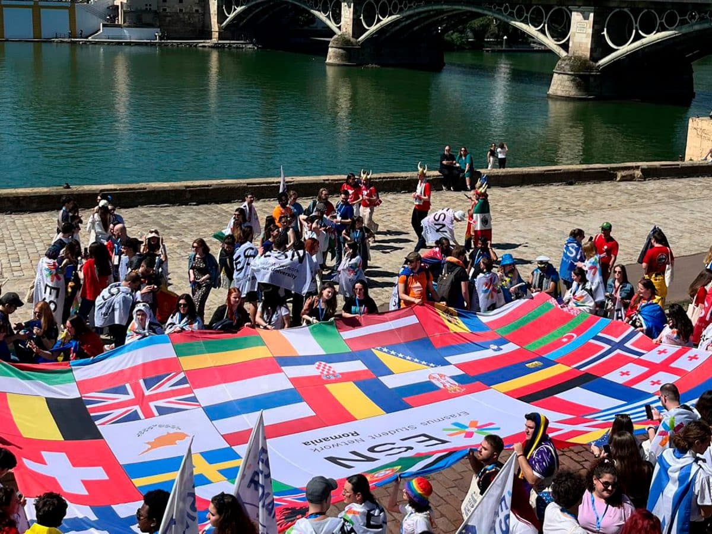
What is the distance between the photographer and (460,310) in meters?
10.5

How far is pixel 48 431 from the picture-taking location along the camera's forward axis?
763 cm

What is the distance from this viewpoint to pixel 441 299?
11461 millimetres

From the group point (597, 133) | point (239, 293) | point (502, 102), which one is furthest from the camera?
point (502, 102)

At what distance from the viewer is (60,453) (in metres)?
7.32

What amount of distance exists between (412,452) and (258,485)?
2.00 metres

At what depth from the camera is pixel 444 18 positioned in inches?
2972

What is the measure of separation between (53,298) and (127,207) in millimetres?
7921

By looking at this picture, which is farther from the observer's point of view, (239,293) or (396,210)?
(396,210)

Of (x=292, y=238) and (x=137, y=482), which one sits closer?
(x=137, y=482)

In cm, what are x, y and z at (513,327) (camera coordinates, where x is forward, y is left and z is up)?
(1027, -168, -64)

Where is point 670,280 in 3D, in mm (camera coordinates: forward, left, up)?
(12297, -4012, -178)

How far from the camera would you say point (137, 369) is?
28.3 feet

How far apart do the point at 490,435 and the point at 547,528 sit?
85 centimetres

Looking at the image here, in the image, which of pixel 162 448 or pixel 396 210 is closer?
pixel 162 448

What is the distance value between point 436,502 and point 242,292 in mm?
4540

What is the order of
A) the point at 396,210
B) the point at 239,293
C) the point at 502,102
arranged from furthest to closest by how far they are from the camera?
the point at 502,102 > the point at 396,210 > the point at 239,293

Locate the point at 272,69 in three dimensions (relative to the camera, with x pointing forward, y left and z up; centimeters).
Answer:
(7369, 641, 1507)

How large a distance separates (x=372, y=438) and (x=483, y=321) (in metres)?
2.91

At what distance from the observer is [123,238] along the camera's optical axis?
12391mm

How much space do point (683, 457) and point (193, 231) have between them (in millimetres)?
11976

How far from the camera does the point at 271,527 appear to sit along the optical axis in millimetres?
5855

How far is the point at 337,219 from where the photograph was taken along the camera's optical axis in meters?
14.8
